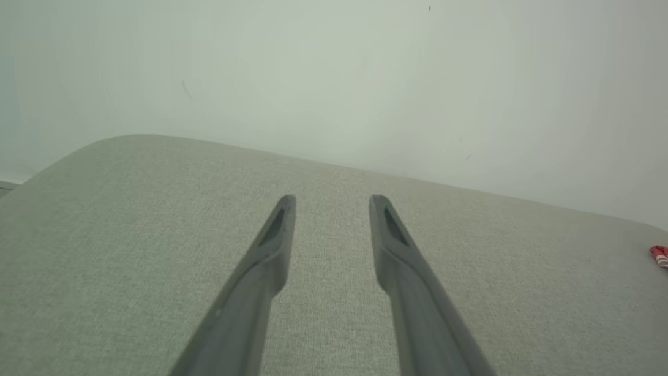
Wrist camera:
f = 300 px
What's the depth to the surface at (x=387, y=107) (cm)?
54.7 cm
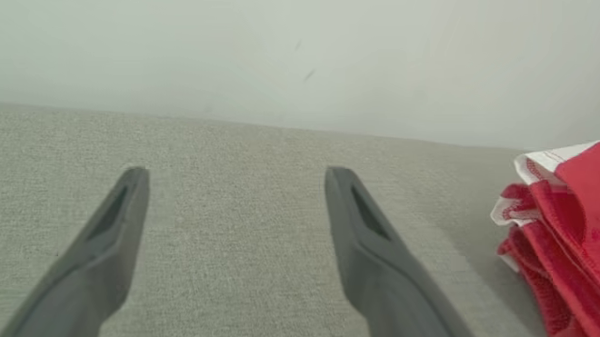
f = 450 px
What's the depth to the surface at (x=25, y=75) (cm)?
41.5 cm
